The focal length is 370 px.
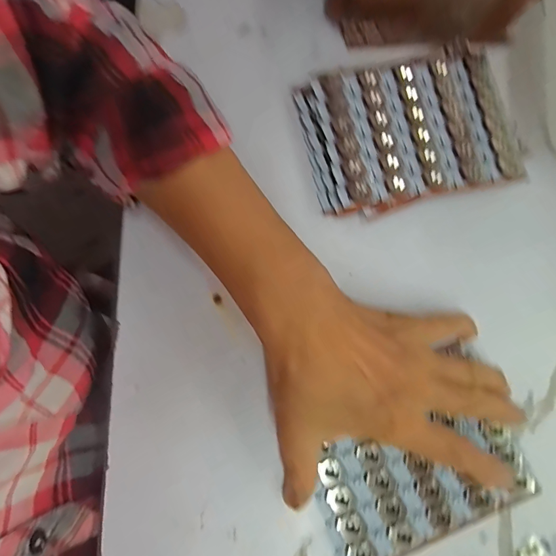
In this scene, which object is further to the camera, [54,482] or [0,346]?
[54,482]

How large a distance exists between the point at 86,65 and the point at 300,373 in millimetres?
205

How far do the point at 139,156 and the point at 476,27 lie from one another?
0.971 feet

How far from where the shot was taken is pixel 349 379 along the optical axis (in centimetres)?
20.6

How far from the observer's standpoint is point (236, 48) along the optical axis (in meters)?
0.337

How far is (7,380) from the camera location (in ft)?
0.620

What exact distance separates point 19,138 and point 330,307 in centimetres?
18.5

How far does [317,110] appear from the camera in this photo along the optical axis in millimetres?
293

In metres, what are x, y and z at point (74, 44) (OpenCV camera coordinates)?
(-0.108, -0.124, 0.196)

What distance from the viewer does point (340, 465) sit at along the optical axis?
256 mm

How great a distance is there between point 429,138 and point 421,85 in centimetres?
4.7

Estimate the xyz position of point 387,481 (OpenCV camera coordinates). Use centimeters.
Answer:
(7.6, 14.0, 25.5)

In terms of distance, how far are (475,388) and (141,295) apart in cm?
25.8

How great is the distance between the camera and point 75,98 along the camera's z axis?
7.96 inches

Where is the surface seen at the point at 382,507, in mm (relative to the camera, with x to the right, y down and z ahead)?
(71, 156, 252)

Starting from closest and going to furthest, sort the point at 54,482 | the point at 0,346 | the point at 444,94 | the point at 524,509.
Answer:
the point at 0,346, the point at 54,482, the point at 524,509, the point at 444,94

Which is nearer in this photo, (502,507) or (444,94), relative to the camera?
(502,507)

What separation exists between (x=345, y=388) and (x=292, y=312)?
0.052m

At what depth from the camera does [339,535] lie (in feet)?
0.813

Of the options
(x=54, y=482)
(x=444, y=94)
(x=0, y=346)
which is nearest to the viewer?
(x=0, y=346)

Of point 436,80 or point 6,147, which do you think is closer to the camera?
point 6,147

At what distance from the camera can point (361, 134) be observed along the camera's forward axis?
11.29 inches

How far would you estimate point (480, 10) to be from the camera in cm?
29.1
